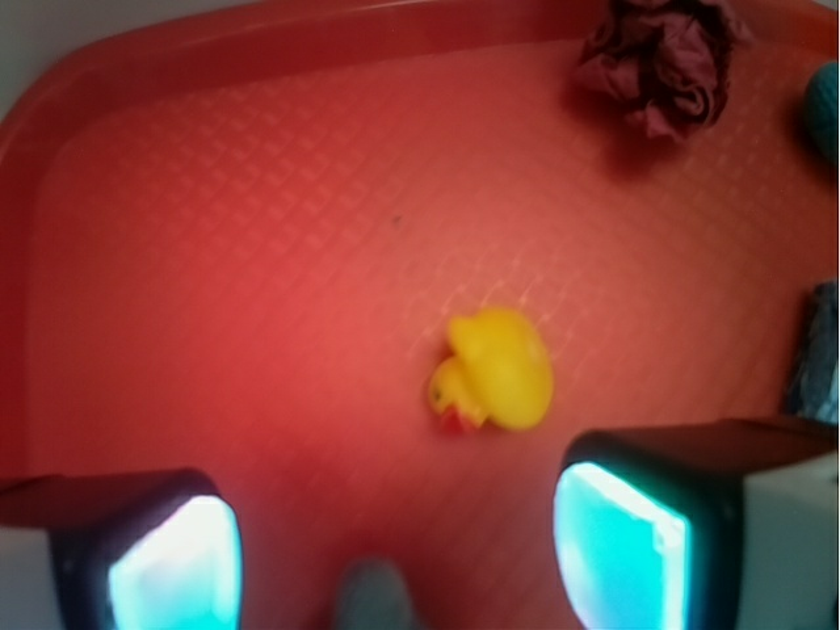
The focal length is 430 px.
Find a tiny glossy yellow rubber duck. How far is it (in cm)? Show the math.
Position in the image: (496, 379)
Edge pixels: (437, 369), (551, 369)
Span in pixels = 551 - 437 = 114 px
True span: about 2.8 cm
Depth = focal length * true span / span in pixels = 430 * 2.8 / 114 = 10.6 cm
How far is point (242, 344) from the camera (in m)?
0.124
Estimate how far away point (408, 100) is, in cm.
13.3
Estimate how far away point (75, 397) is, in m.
0.123
